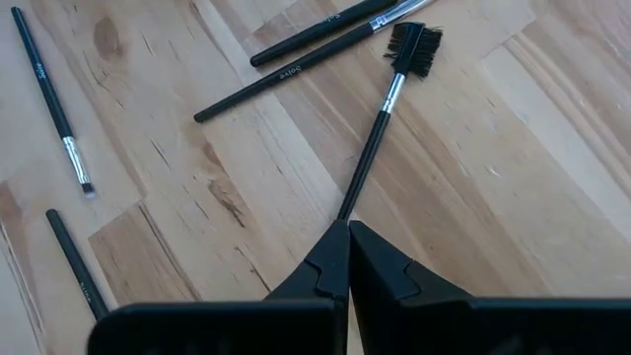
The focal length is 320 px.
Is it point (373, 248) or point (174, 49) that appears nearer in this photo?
point (373, 248)

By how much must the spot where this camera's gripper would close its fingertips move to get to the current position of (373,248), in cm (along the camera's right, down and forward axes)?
(0.3, 0.0, -2.6)

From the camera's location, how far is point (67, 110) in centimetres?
19.1

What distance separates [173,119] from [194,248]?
0.239 feet

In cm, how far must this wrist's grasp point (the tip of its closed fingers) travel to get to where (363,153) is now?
5.7

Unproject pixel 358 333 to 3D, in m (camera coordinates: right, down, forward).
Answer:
(0.017, 0.072, 0.146)

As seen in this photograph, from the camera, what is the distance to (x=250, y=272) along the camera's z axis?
15.9 centimetres

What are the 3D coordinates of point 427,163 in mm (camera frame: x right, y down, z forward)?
(50, -7, 152)

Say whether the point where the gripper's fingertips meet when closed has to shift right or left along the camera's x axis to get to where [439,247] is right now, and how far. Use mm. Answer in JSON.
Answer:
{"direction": "right", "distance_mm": 43}

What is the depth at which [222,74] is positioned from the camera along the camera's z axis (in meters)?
0.177

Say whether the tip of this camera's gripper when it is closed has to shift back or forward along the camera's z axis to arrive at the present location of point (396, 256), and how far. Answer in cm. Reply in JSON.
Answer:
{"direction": "back", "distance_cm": 3.2}

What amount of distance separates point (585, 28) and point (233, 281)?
0.208 meters

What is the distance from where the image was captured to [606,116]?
142 mm

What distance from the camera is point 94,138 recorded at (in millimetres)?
185

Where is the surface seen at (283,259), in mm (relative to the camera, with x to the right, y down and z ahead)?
(-19, 40, 157)

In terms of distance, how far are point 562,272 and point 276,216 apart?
0.130m

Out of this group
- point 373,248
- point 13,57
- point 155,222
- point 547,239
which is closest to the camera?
point 373,248

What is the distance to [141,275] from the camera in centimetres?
16.8

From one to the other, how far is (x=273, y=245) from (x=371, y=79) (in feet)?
0.317

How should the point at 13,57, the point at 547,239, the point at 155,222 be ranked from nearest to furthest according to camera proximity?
the point at 547,239
the point at 155,222
the point at 13,57

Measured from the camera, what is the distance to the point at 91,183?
181mm

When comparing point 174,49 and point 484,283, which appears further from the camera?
point 174,49

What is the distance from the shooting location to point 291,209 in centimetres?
16.0

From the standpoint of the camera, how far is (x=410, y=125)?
0.511 feet

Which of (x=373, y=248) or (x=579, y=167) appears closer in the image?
(x=373, y=248)

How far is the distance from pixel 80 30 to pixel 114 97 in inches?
2.17

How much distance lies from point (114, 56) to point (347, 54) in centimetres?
14.1
